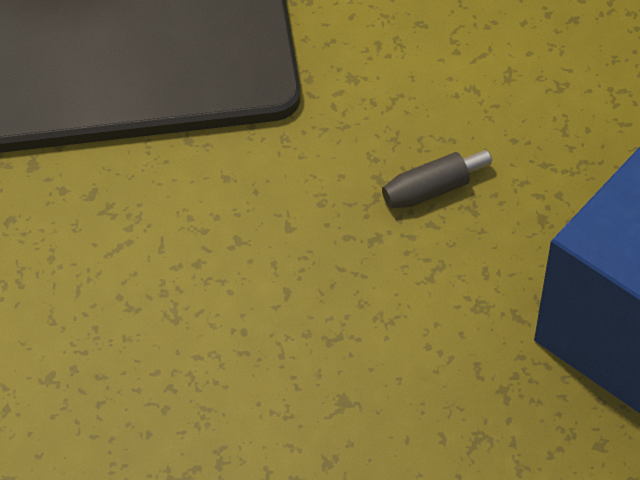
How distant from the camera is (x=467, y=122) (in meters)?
0.624

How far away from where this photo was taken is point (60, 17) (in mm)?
643

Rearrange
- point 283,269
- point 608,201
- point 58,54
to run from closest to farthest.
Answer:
point 608,201, point 283,269, point 58,54

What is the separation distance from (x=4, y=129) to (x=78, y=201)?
0.037m

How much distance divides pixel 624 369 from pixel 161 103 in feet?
0.619

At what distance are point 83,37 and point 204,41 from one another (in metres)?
0.044

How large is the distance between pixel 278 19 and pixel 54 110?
0.088 meters

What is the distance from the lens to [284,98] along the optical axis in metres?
0.621

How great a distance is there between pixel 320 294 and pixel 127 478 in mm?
90

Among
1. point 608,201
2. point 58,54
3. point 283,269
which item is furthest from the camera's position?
point 58,54

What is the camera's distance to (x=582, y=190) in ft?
1.991

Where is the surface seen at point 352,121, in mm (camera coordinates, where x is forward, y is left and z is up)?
(625, -11, 42)

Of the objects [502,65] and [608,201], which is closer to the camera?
[608,201]

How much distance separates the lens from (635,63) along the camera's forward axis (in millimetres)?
638

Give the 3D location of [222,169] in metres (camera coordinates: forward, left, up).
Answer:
(0.614, 0.034, 0.024)

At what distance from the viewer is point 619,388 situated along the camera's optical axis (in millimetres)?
555

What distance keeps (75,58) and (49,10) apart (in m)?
0.025

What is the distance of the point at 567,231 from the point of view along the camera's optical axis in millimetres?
526

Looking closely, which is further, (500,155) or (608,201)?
(500,155)

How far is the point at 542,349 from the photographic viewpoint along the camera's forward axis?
57.2 centimetres

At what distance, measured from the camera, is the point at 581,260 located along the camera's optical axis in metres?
0.521

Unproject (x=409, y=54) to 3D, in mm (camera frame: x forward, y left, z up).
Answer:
(642, -32, 67)

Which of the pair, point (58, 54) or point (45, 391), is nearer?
point (45, 391)
